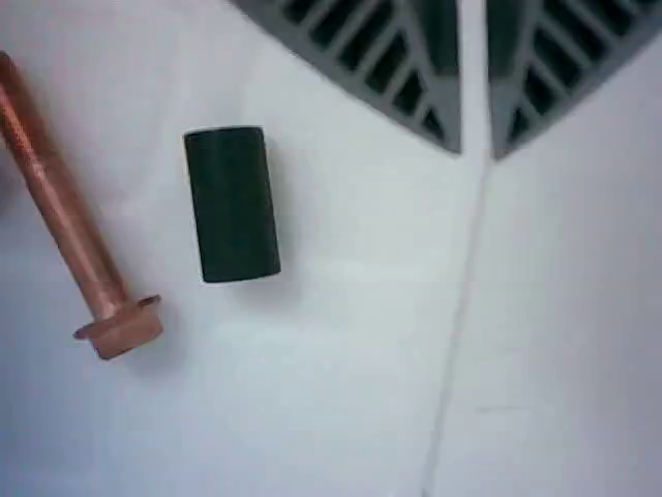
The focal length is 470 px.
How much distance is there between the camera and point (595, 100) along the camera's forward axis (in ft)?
0.81

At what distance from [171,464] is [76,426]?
0.05 m

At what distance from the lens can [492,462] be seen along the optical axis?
238 mm

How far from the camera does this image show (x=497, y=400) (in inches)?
9.43

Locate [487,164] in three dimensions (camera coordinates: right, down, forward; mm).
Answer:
(87, -40, 244)

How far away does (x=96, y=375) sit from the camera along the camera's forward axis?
230 mm

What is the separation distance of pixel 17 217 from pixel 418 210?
0.654 feet

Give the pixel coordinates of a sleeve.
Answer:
(233, 203)

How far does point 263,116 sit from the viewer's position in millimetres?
239

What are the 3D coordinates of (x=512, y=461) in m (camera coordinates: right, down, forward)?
(0.097, 0.110, 0.238)

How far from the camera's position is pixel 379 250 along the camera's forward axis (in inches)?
9.43

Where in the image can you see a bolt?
[72,238]

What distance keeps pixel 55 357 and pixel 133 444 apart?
0.06 meters

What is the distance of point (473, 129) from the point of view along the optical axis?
0.24 m

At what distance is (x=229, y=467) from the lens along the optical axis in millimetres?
231

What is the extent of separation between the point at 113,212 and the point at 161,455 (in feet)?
0.40
